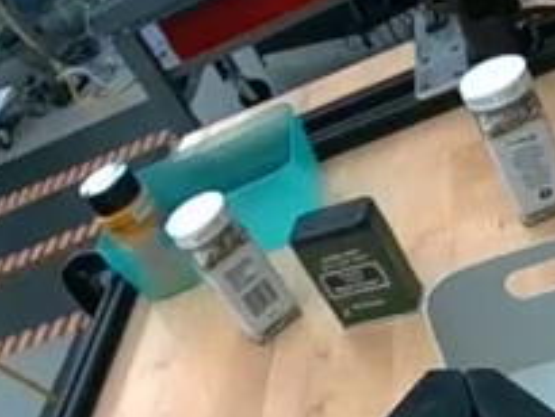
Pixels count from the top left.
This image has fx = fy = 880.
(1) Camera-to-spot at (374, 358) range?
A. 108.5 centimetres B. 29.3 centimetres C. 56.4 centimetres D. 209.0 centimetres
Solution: C
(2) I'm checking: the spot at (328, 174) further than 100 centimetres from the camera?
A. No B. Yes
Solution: A
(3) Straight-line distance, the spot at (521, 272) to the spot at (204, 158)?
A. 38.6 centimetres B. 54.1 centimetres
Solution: A
